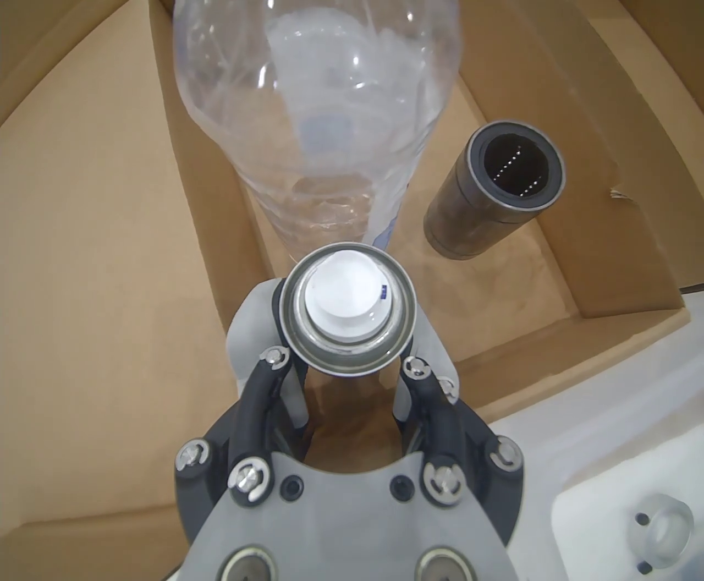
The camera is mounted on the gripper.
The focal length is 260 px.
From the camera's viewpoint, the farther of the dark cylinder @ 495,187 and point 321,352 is the dark cylinder @ 495,187.
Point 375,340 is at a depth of 3.6 inches.
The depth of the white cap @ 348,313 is 3.3 inches.
